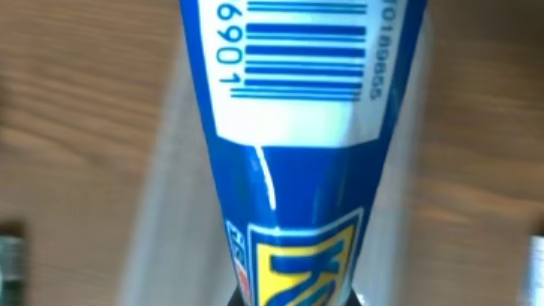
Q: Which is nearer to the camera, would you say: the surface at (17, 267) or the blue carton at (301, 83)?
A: the blue carton at (301, 83)
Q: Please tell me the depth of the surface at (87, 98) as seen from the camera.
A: 39.3 cm
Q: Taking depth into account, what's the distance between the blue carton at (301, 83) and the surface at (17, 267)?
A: 38.8 cm
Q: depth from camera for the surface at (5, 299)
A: 36.3 cm
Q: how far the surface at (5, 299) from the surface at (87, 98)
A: 15.8 cm
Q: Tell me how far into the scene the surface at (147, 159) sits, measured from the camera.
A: 37.5 cm
